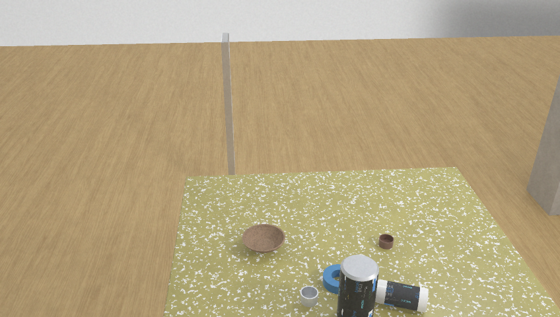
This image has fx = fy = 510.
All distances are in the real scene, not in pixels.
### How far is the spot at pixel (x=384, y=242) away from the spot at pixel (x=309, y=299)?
23.9 centimeters.

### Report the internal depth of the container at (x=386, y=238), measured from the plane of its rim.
1.3 centimeters.

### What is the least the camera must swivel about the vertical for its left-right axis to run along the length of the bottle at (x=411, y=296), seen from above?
16 degrees.

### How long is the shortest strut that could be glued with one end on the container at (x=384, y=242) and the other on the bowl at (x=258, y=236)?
20.3 centimeters.

